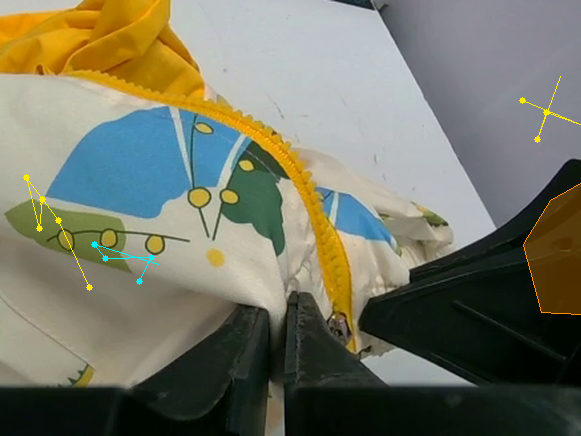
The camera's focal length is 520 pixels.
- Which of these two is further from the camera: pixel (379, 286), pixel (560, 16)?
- Pixel (560, 16)
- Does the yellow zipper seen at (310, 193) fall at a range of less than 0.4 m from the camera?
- Yes
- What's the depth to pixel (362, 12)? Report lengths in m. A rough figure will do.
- 0.76 m
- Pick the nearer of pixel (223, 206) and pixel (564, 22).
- Pixel (223, 206)
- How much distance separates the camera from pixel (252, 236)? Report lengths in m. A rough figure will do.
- 0.13 m
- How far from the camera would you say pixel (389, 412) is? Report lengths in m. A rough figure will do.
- 0.03 m
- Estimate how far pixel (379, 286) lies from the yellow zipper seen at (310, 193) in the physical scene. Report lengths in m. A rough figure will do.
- 0.06 m
